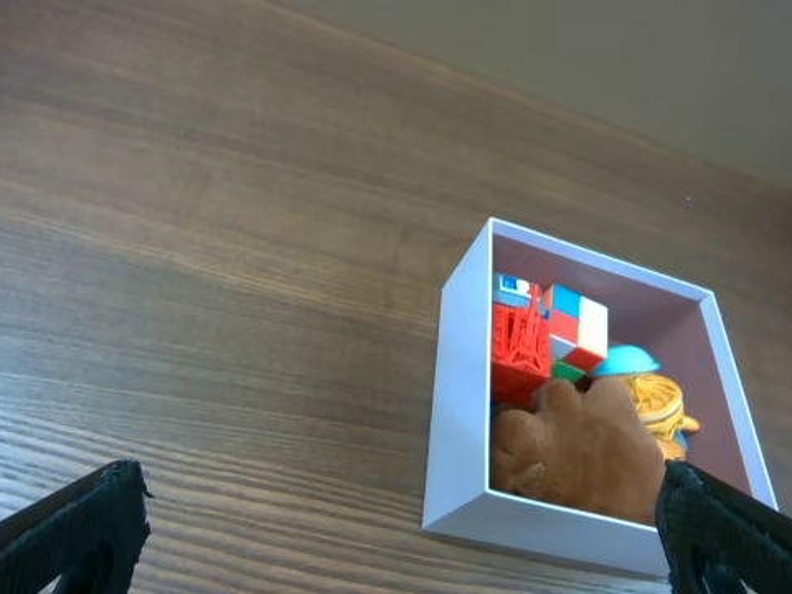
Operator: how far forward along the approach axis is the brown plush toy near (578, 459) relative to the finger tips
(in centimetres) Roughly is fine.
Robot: 17 cm
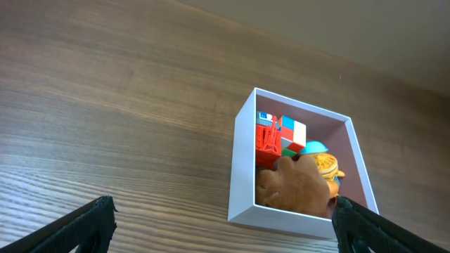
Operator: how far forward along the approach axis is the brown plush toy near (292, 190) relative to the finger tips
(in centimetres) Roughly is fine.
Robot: 17 cm
